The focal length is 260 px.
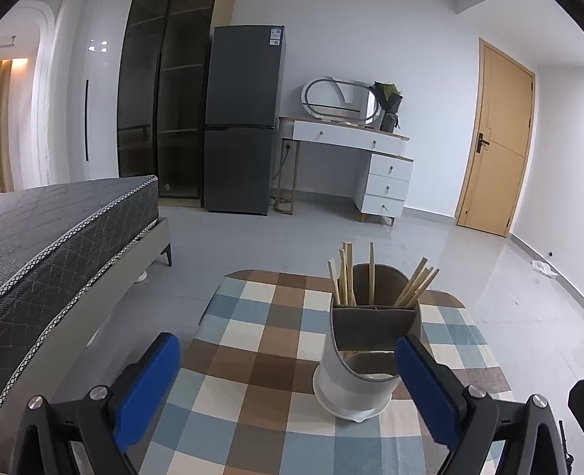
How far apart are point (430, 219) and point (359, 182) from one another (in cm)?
94.4

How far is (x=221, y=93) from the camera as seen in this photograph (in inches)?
60.67

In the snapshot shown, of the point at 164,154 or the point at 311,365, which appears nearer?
the point at 311,365

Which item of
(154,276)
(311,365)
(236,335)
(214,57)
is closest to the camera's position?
(311,365)

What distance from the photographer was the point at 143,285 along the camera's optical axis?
3.362ft

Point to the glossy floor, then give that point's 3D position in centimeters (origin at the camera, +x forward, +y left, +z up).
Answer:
(479, 273), at (148.9, -131.5, -21.5)

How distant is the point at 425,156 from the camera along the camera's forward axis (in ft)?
7.16

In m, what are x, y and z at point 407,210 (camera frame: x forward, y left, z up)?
(2.396, -1.130, 0.286)

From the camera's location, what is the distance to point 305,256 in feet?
4.74

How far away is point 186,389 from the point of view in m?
0.30

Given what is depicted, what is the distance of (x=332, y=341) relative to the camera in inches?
10.13

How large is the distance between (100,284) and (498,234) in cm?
360.0

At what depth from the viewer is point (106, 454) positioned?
0.03 m

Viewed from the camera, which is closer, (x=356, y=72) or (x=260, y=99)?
(x=260, y=99)

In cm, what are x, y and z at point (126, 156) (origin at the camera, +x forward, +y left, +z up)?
(180.0, 136.5, 71.7)

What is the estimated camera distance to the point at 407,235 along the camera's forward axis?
76.41 inches

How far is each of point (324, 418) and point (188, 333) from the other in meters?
0.69

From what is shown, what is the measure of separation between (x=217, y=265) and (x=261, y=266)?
22.3cm
